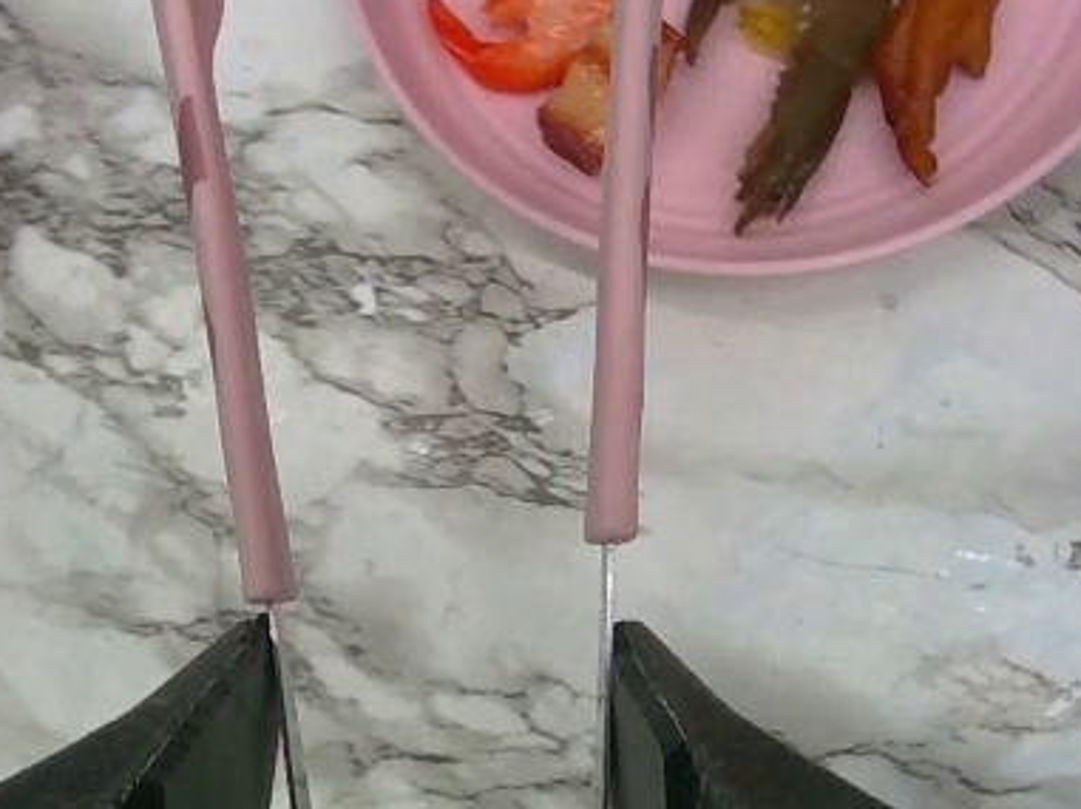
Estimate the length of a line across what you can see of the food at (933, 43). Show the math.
True span ≈ 2.5 cm
Opposite edges: (892, 23), (986, 69)
Span in the image = √((986 - 892)² + (69 - 23)²) = 105 px
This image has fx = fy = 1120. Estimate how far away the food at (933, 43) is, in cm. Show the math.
Depth = focal length × true span / span in the image = 1120 × 2.5 / 105 = 26.7 cm
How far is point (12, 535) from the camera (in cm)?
29.7
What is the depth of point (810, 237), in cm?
26.2
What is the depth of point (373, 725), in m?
0.28
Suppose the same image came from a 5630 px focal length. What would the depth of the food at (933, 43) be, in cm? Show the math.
Depth = focal length × true span / span in the image = 5630 × 2.5 / 105 = 134.0 cm
